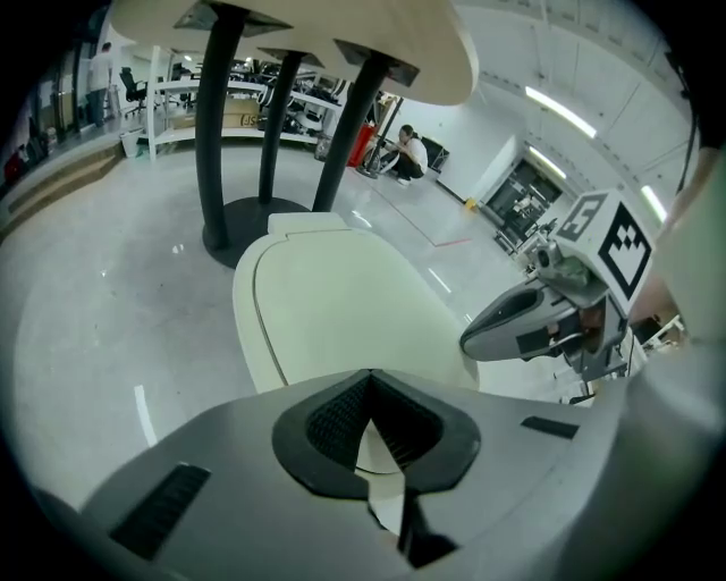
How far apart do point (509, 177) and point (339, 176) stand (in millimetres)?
7275

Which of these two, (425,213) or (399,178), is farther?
(399,178)

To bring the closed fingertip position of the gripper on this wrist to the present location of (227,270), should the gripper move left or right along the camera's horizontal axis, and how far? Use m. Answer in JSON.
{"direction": "left", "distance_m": 0.509}

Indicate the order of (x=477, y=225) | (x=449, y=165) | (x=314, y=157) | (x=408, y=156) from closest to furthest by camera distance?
(x=314, y=157) → (x=408, y=156) → (x=477, y=225) → (x=449, y=165)

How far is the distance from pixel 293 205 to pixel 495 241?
3.65 m

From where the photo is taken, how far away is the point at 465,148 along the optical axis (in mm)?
3362

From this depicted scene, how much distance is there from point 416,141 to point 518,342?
277.9cm

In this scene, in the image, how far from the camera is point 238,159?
1.03 metres

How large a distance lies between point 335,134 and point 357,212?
2.440 feet

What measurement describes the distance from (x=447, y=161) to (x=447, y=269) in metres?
4.61

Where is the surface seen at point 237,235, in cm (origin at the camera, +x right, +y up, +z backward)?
(-54.8, 22.3, -60.6)

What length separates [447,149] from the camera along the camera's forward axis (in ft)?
12.08

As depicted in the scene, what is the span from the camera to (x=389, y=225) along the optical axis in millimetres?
1245

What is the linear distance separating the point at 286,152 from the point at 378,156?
113.3 centimetres

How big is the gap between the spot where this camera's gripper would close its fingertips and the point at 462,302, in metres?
1.11

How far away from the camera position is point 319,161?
62.02 inches

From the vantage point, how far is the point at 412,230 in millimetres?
1354

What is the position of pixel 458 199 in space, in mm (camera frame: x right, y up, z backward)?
(2558, 2476, -4104)

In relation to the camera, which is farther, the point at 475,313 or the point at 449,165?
the point at 449,165

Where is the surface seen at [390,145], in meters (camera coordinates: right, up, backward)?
(0.335, 1.998, -1.976)

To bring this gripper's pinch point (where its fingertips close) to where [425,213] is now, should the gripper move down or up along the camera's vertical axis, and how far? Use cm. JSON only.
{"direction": "up", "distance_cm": 90.7}

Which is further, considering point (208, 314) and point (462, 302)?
point (462, 302)

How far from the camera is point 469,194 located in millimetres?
3859

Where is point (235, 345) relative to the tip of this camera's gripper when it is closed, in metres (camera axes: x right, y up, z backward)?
(-0.380, -0.110, -0.290)

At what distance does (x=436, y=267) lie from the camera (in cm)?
114.9

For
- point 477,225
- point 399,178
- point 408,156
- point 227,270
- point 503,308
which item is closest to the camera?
point 503,308

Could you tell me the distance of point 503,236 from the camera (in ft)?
9.43
